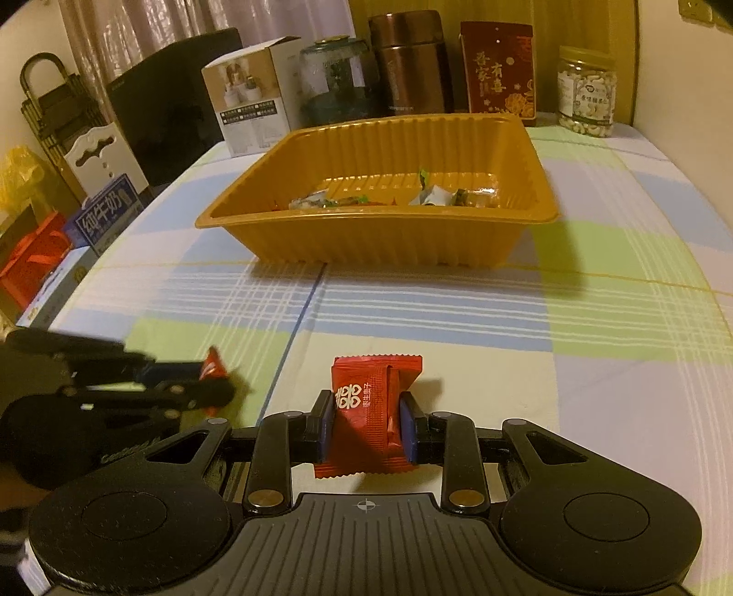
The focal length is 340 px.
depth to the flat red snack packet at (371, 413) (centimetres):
12.8
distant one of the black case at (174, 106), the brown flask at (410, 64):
black case
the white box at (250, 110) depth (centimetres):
45.6
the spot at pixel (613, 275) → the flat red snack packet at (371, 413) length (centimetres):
22.1
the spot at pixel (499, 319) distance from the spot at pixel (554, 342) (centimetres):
4.0
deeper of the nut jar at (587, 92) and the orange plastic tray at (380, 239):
nut jar
